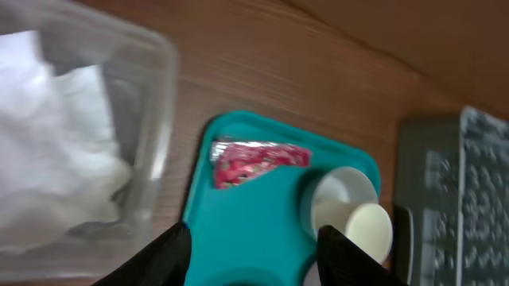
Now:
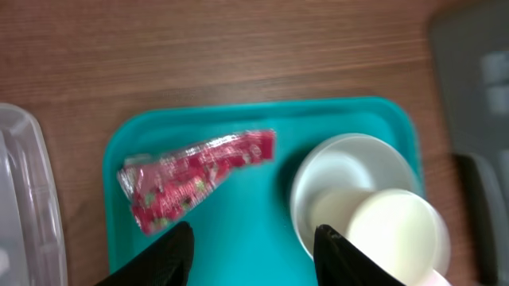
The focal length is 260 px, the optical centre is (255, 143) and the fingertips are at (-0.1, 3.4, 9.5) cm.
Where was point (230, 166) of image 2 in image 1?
[280, 163]
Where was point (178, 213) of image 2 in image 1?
[237, 182]
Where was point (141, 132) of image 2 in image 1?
[233, 121]
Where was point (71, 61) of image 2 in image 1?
[197, 58]
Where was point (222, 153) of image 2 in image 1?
[279, 153]
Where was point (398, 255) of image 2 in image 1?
[367, 241]
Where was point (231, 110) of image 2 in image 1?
[285, 128]
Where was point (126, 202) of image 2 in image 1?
[208, 163]
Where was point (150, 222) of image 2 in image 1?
[221, 181]
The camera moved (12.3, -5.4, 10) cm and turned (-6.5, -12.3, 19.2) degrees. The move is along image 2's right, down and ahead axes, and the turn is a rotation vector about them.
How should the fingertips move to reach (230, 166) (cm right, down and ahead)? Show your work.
Match in image 1: (280, 163)
Lens distortion: small
With the camera's turn undone = (280, 163) rotated by (6.5, 12.3, -19.2) degrees = (338, 115)
Shift in x = 338 − 230 = 108 px
Pixels from centre = 338 − 255 = 83 px
Depth = (focal length × move right − pixels from centre × move ahead) / shift = (260 × 12.3 − 83 × 10) / 108 = (3198 − 830) / 108 = 2368 / 108 = 21.9 cm
Right of the camera = (x − centre x) × depth / focal length = (230 − 255) × 21.9 / 260 = -2.1 cm
Down from the camera = (y − centre y) × depth / focal length = (166 − 143) × 21.9 / 260 = 1.9 cm
From the fingertips = (right, down, depth) − fingertips = (-2.1, 1.9, 21.9) − (-0.1, 3.4, 9.5) = (-2.0, -1.5, 12.4) cm
Between the fingers? no
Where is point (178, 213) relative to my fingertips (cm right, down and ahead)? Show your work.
Match in image 1: (237, 182)
Lens distortion: small
With the camera's turn undone = (237, 182) rotated by (6.5, 12.3, -19.2) degrees = (301, 147)
Shift in x = 301 − 178 = 123 px
Pixels from centre = 301 − 255 = 46 px
Depth = (focal length × move right − pixels from centre × move ahead) / shift = (260 × 12.3 − 46 × 10) / 123 = (3198 − 460) / 123 = 2738 / 123 = 22.3 cm
Right of the camera = (x − centre x) × depth / focal length = (178 − 255) × 22.3 / 260 = -6.6 cm
Down from the camera = (y − centre y) × depth / focal length = (213 − 143) × 22.3 / 260 = 6.0 cm
From the fingertips = (right, down, depth) − fingertips = (-6.6, 6.0, 22.3) − (-0.1, 3.4, 9.5) = (-6.5, 2.6, 12.8) cm
Between the fingers? no
